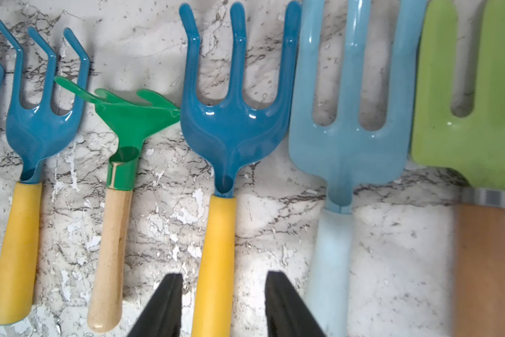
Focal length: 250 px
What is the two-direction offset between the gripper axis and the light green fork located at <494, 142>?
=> right: 0.142 m and up: 0.033 m
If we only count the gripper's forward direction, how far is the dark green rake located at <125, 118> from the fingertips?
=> 0.103 m
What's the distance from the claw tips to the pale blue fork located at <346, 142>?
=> 0.104 m
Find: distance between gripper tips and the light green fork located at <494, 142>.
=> 0.156 m
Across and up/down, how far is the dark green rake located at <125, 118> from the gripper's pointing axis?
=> left: 0.064 m and up: 0.026 m
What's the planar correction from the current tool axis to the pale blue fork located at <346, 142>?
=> right: 0.074 m and up: 0.026 m
